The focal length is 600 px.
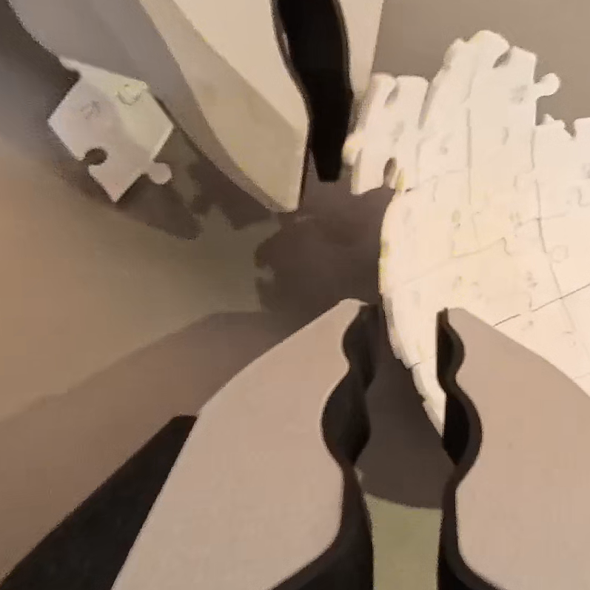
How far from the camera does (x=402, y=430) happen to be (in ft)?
0.566

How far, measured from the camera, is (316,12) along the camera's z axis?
0.129 meters

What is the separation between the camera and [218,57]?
10.9 centimetres

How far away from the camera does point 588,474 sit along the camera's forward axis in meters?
0.075

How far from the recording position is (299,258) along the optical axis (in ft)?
0.600

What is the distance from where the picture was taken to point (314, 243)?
7.30 inches

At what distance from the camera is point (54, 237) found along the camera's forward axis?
0.172m

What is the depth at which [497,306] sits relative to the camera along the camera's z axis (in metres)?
0.169
